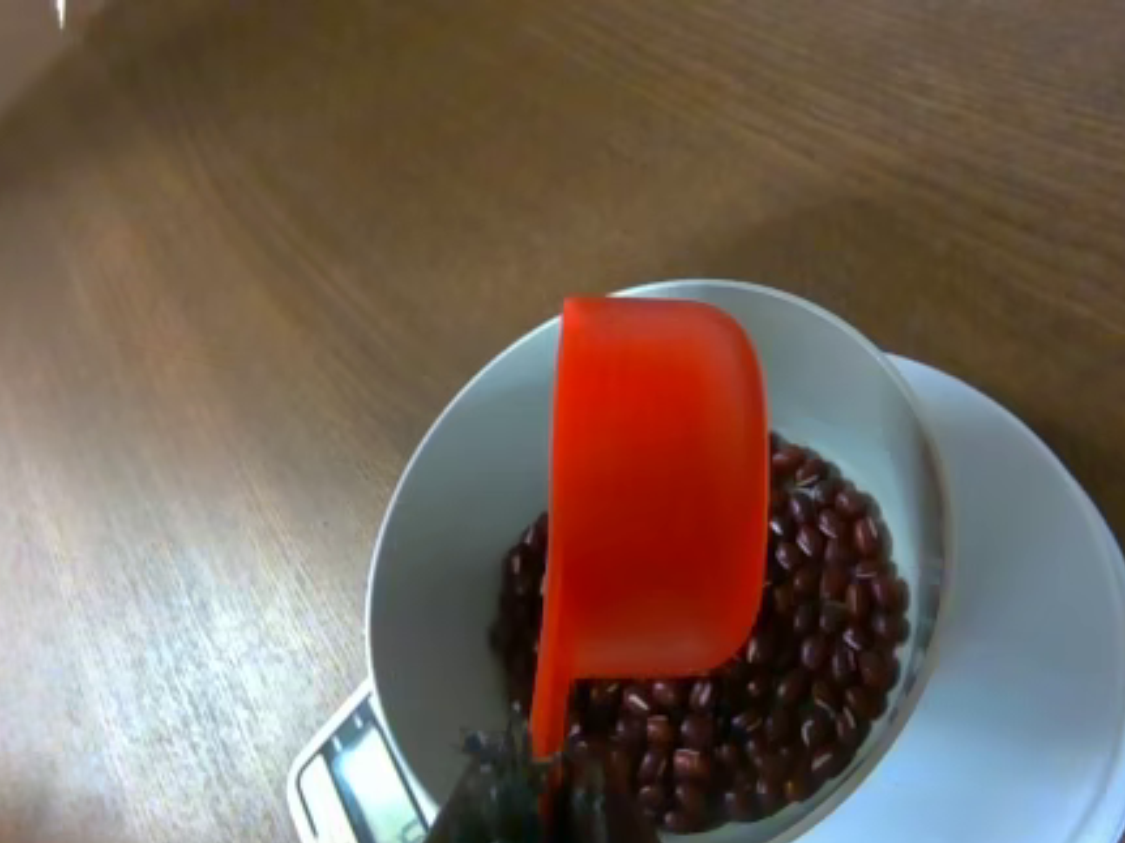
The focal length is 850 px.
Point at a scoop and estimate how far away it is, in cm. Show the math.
Location: (659, 400)
Opposite edges: (644, 677), (672, 302)
Span in the image = sqrt((672 - 644)^2 + (677 - 302)^2) = 376 px
Actual span: about 5.1 cm
Distance = focal length * actual span / span in the image = 850 * 5.1 / 376 = 11.5 cm
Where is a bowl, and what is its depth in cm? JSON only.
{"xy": [468, 499], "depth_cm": 20.6}
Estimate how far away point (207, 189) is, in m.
0.496
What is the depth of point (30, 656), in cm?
38.7
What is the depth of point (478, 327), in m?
0.335
